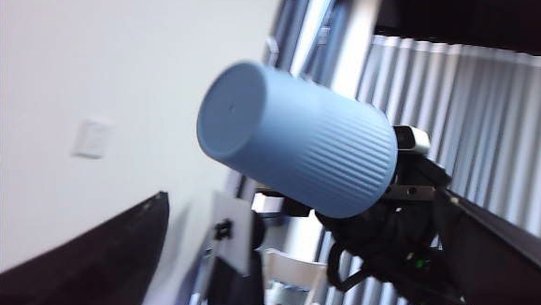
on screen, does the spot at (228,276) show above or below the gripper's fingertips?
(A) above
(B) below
B
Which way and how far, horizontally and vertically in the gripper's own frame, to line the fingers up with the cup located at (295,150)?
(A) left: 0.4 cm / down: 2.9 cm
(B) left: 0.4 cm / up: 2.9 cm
A
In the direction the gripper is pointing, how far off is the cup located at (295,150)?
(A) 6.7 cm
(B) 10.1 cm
B
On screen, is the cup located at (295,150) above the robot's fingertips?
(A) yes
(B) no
A
